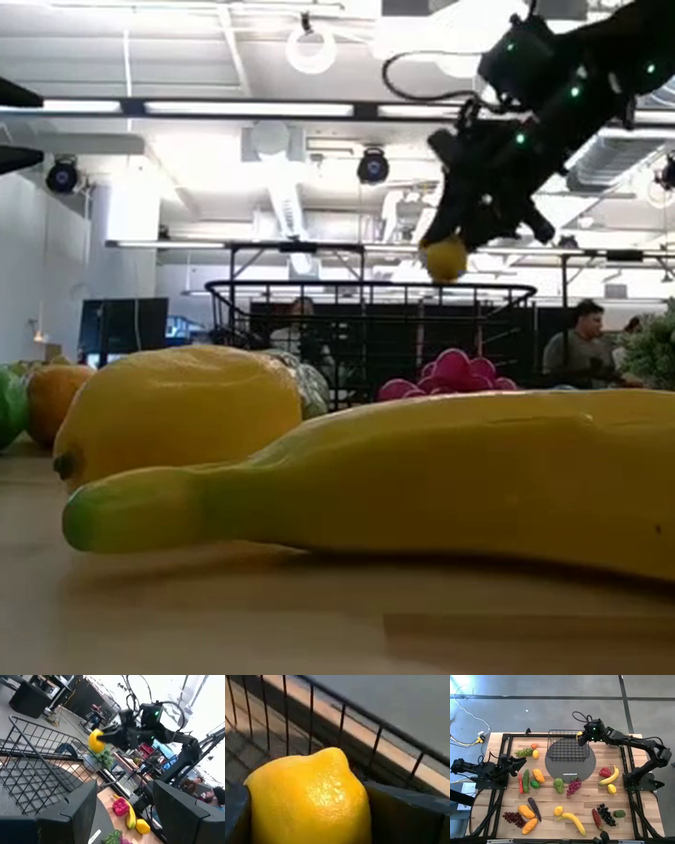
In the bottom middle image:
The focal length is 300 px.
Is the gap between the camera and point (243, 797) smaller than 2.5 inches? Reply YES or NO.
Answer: NO
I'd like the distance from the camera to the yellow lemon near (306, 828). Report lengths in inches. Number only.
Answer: 3.4
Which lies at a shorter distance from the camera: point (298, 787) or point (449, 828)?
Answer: point (449, 828)
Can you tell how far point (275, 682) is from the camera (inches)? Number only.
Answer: 14.6
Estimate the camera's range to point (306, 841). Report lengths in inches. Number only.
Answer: 3.4
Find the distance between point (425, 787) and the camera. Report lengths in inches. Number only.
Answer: 11.9
